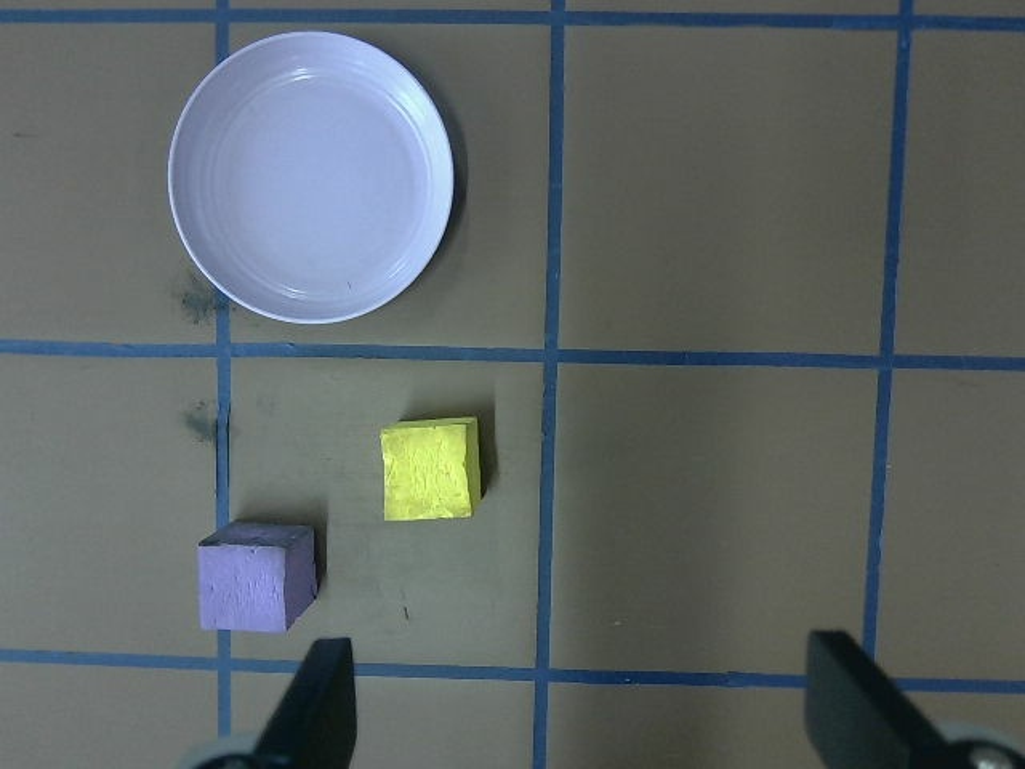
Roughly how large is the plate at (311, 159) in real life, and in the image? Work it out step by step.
Physical span ≈ 19.8 cm
Edge pixels: (310, 32), (310, 322)
Apparent span = 322 − 32 = 290 px
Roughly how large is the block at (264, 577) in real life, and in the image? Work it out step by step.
Physical span ≈ 7.7 cm
Edge pixels: (199, 577), (314, 577)
Apparent span = 314 − 199 = 115 px
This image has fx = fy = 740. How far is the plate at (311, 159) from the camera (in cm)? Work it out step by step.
Distance from the camera = focal length × physical span ÷ apparent span = 740 × 19.8 ÷ 290 = 50.5 cm
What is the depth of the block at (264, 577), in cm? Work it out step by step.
Distance from the camera = focal length × physical span ÷ apparent span = 740 × 7.7 ÷ 115 = 49.5 cm
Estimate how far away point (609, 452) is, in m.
0.54
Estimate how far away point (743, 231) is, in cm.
53.0
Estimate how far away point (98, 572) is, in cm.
55.9
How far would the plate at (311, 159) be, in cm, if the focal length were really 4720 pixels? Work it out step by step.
Distance from the camera = focal length × physical span ÷ apparent span = 4720 × 19.8 ÷ 290 = 322.3 cm
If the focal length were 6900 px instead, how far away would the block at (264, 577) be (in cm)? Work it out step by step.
Distance from the camera = focal length × physical span ÷ apparent span = 6900 × 7.7 ÷ 115 = 462.0 cm
